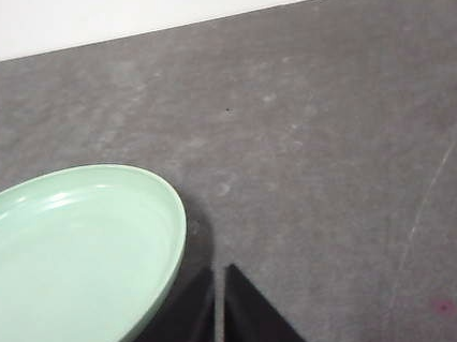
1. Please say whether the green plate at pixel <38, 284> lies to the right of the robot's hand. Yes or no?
No.
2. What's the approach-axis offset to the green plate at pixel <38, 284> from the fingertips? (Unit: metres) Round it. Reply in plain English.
Looking down the gripper's axis, the fingertips are behind the green plate at pixel <38, 284> by 0.16 m.
